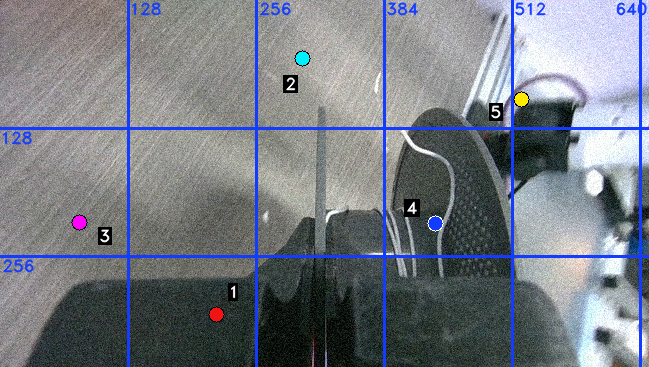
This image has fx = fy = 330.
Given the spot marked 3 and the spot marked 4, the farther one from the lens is the spot marked 3.
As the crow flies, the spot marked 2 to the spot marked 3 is twenty-eight centimetres.
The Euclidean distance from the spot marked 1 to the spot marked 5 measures seventy-two centimetres.
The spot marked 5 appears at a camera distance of sixty-one centimetres.
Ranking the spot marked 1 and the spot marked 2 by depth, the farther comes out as the spot marked 2.
